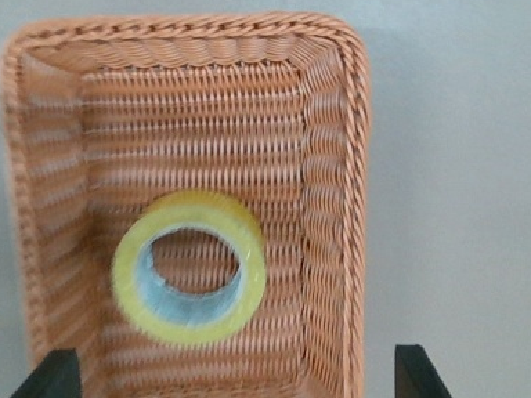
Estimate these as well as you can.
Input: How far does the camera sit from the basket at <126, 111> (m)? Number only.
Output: 0.410
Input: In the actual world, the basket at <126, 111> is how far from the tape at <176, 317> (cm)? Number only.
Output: 16.2
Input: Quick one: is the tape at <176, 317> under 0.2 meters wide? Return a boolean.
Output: True
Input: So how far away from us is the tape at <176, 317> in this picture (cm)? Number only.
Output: 40.7
